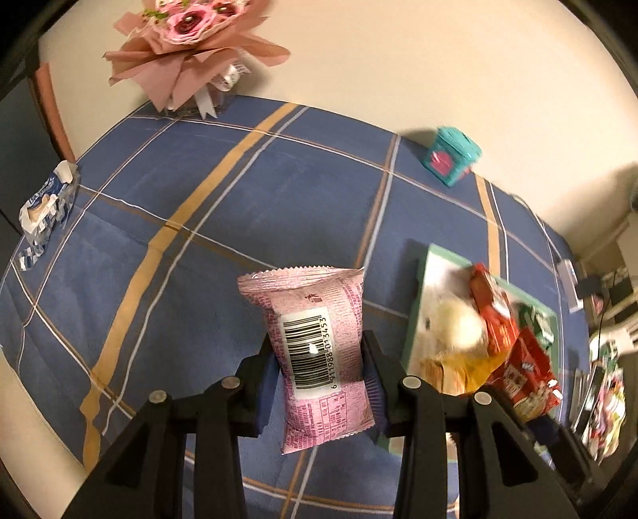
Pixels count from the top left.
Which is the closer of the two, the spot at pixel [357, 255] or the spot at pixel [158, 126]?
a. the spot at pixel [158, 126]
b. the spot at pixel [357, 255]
b

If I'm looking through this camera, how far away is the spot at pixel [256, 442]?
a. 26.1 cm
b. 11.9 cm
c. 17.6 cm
c

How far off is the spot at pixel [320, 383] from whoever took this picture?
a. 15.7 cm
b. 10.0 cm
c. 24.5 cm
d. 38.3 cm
b

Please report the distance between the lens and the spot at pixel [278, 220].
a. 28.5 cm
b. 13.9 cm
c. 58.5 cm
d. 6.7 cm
a

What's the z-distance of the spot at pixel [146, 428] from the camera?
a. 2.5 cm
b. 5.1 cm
b

